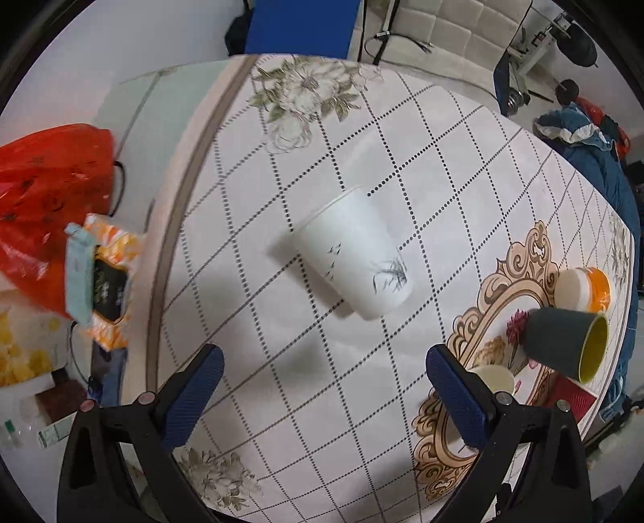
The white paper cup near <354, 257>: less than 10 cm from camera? No.
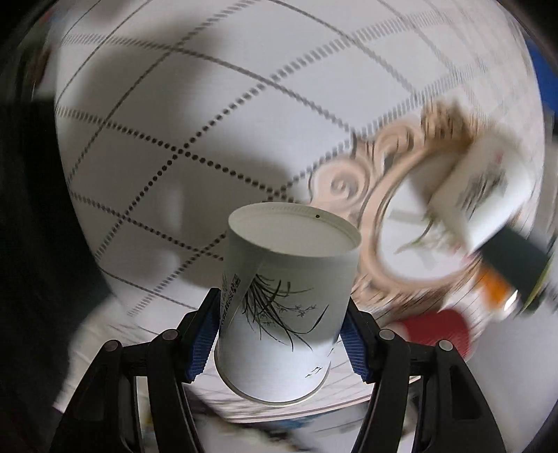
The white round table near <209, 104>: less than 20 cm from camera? Yes.
